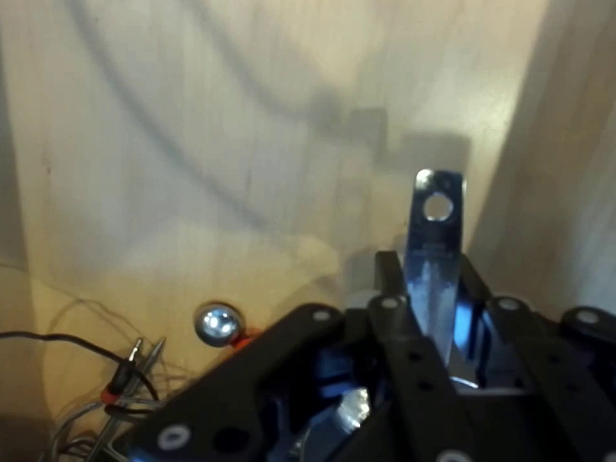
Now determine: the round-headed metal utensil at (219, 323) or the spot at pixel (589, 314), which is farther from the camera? round-headed metal utensil at (219, 323)
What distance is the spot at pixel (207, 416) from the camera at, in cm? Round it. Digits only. 9
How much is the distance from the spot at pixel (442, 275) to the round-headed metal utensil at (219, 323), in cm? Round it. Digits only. 11
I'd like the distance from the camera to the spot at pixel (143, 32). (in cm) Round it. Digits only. 17
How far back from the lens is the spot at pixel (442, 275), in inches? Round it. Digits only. 6
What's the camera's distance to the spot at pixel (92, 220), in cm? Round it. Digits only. 20
